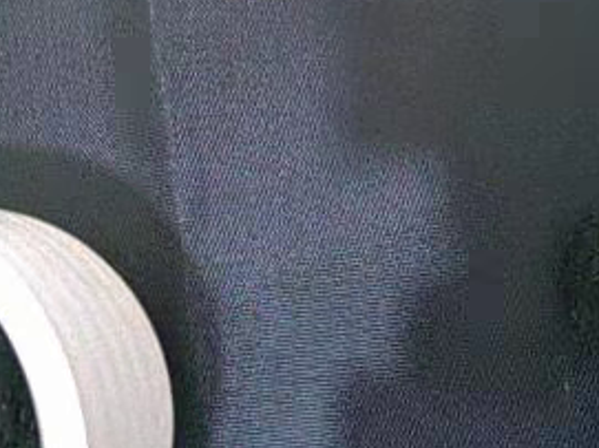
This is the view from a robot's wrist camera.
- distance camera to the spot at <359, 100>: 4.2 inches
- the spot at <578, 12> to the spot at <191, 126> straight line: 1.9 inches
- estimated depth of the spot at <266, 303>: 4.3 inches
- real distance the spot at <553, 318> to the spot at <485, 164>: 0.8 inches
